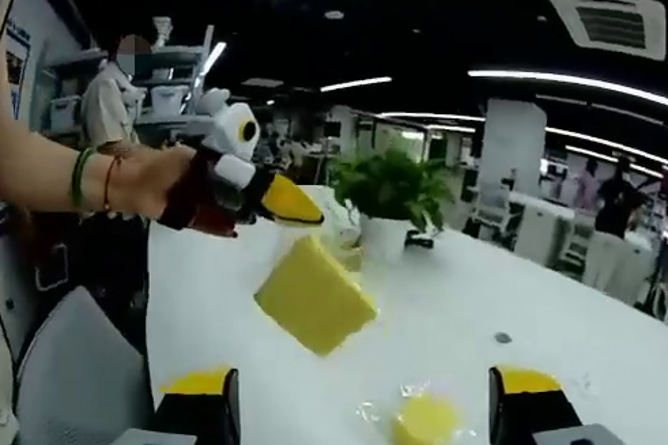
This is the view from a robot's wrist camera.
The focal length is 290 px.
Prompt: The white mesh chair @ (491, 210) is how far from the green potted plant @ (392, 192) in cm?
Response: around 286.7 cm

